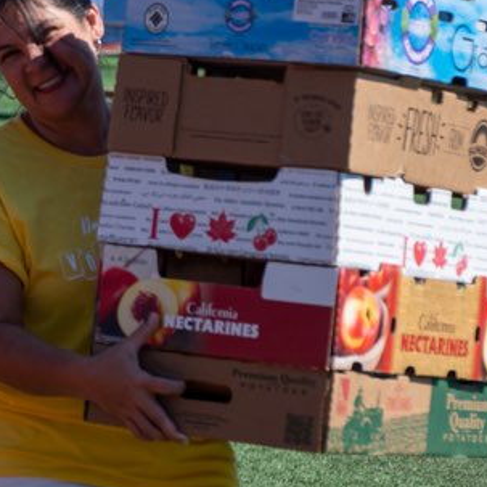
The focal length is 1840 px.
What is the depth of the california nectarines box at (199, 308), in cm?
289.8
